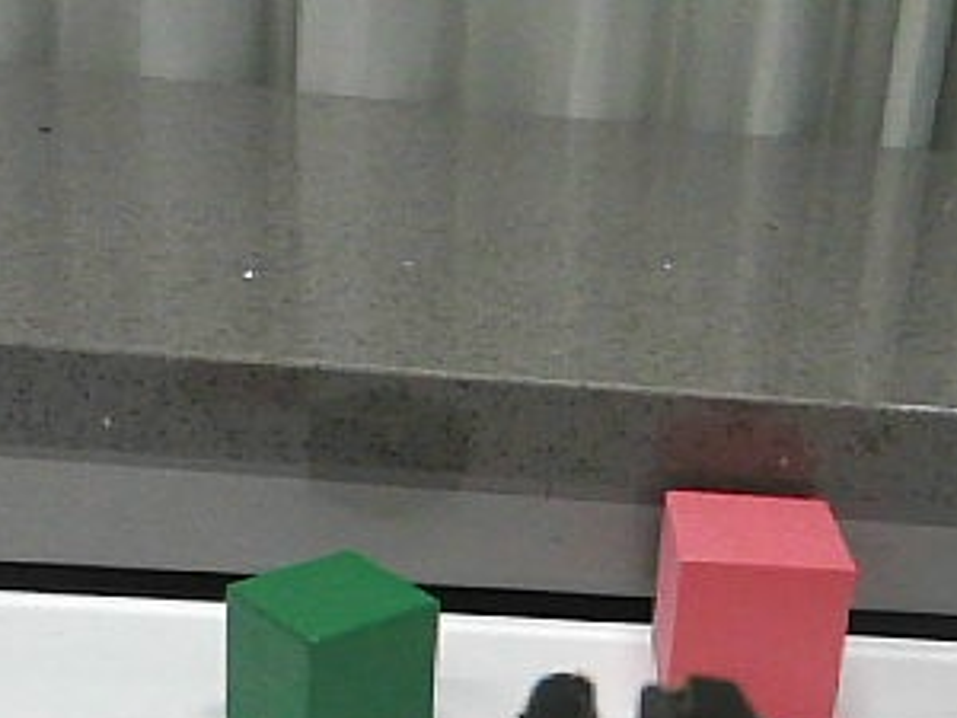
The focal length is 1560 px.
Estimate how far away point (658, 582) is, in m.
0.56
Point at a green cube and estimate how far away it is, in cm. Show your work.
Location: (326, 636)
Opposite edges: (228, 665), (435, 665)
Size in pixels = 435 − 228 = 207 px
Physical size ≈ 6.4 cm
Depth = focal length × physical size ÷ size in pixels = 1560 × 6.4 ÷ 207 = 48.2 cm
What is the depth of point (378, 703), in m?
0.48
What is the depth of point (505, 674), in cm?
55.0
